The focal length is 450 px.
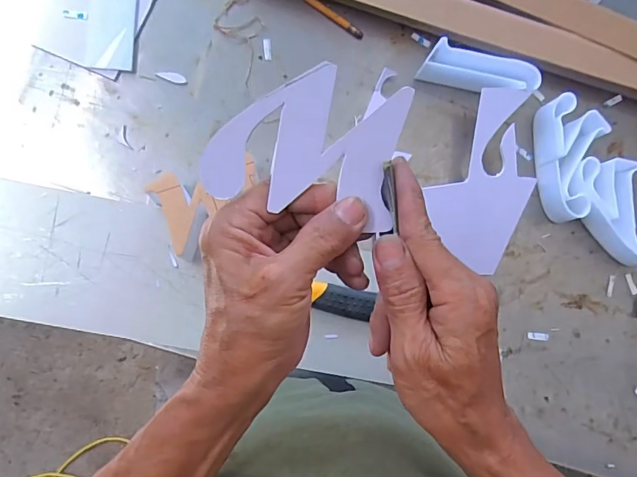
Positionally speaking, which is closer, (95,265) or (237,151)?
(237,151)

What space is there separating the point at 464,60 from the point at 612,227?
242mm

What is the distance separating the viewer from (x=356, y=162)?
25.0 centimetres

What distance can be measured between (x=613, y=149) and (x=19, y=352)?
133.8cm

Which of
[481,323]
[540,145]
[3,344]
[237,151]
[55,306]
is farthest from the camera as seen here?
[3,344]

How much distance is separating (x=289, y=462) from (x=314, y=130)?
0.672 ft

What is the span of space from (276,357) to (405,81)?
0.397m

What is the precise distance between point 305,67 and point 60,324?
38.0 centimetres

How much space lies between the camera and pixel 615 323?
51.6cm

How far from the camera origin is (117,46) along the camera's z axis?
496 mm

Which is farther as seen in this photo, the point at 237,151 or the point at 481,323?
the point at 237,151

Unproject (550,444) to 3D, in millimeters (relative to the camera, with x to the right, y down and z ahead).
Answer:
(259, 231, 497)

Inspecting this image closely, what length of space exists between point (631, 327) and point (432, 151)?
308 millimetres

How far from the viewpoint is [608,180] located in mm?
489

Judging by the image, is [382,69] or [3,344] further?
[3,344]

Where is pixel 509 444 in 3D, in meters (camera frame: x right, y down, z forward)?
(0.103, 0.111, 0.241)

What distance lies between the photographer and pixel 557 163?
488 millimetres

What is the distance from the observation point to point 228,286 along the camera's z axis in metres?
0.230

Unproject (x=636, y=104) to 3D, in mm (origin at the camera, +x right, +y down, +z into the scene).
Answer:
(388, -163, 542)

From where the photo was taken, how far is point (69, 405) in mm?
1177

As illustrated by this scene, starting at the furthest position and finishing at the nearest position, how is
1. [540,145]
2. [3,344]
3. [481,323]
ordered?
[3,344] > [540,145] > [481,323]

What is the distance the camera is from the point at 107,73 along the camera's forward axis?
0.496 metres

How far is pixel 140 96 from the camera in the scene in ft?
1.628
